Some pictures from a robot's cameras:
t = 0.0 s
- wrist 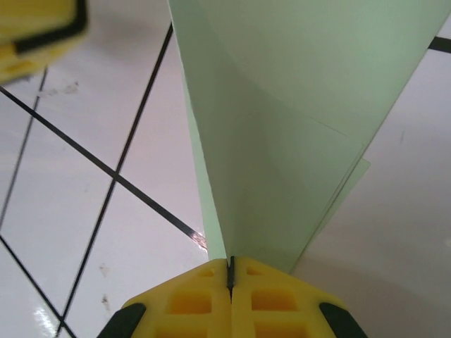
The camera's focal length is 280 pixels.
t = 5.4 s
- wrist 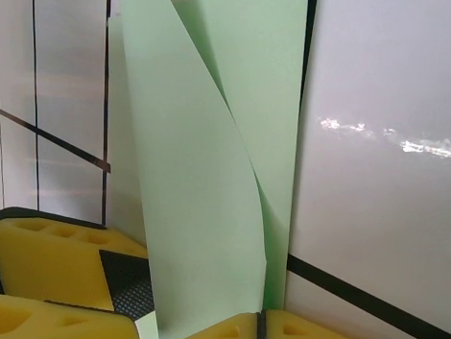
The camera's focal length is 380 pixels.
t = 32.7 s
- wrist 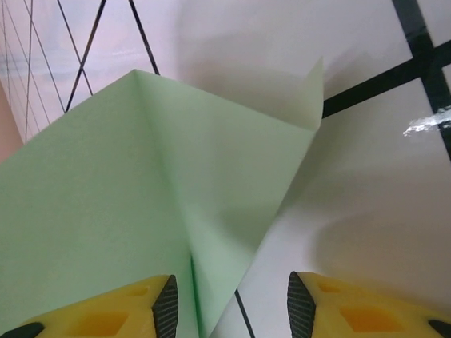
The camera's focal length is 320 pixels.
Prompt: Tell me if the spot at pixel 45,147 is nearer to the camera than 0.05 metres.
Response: No

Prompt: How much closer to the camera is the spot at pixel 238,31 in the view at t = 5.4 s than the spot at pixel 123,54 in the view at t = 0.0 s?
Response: 0.055 metres

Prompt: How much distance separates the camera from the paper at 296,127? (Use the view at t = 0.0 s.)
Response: Roughly 0.104 metres

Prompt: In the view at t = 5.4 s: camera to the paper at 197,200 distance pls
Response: Roughly 0.105 metres

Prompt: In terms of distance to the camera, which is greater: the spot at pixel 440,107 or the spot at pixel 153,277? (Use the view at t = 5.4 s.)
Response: The spot at pixel 153,277

